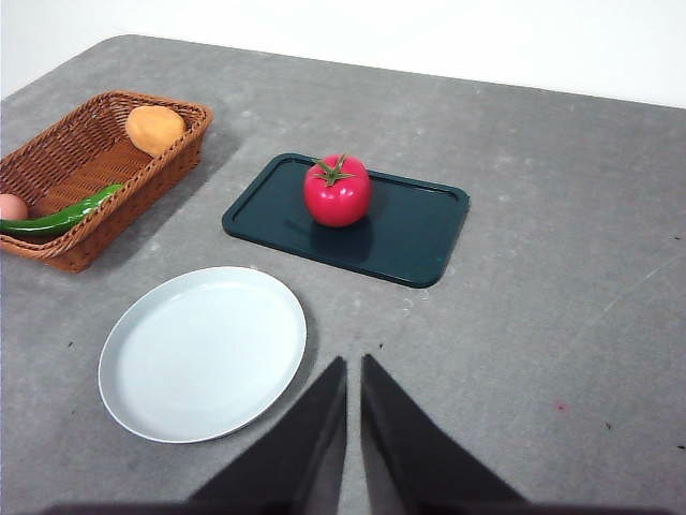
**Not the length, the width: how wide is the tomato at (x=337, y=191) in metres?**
0.074

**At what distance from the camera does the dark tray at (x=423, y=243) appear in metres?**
0.533

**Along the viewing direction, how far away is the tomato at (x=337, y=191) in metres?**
0.513

